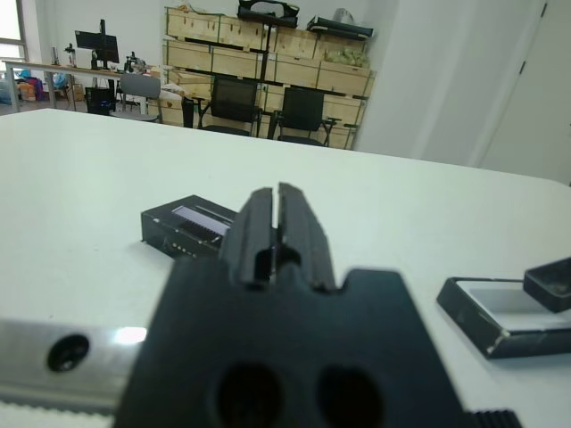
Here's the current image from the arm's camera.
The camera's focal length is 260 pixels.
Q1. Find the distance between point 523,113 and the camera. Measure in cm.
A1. Relative to the camera, point 523,113 sits at a depth of 190.3 cm.

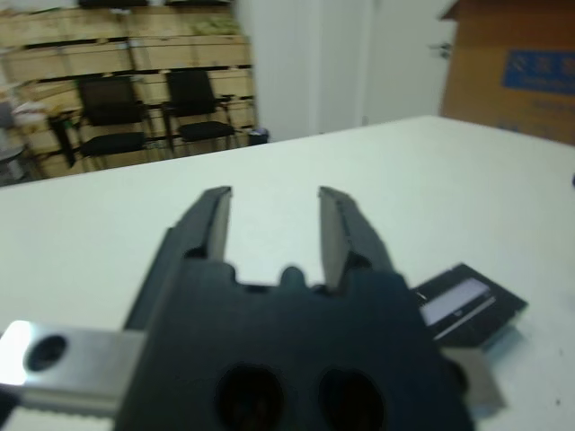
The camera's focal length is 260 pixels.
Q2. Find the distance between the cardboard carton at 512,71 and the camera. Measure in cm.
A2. Relative to the camera, the cardboard carton at 512,71 sits at a depth of 68.9 cm.

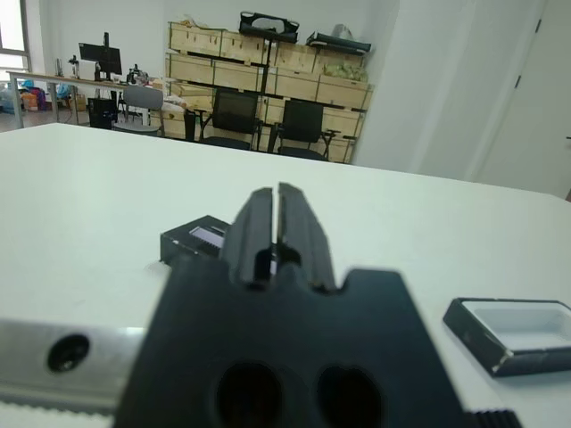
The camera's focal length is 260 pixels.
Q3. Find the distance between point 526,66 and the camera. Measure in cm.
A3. Relative to the camera, point 526,66 sits at a depth of 191.9 cm.

